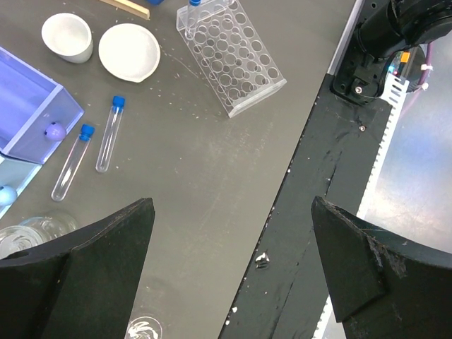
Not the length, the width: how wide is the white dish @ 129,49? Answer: 6.6 cm or so.
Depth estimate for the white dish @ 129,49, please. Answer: About 31.5 cm from the camera.
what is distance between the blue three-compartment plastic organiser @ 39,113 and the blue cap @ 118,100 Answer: Somewhere around 9.0 cm.
